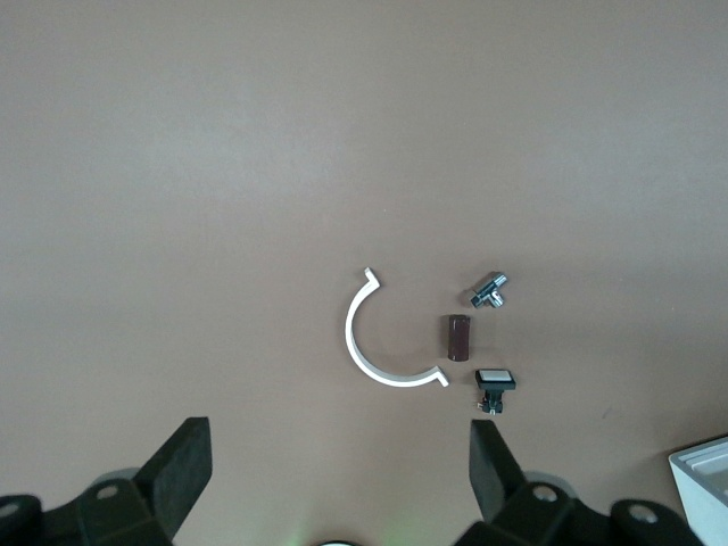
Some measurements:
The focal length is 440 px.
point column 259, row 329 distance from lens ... 64 centimetres
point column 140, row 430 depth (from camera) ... 67 centimetres
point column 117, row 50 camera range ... 58 centimetres
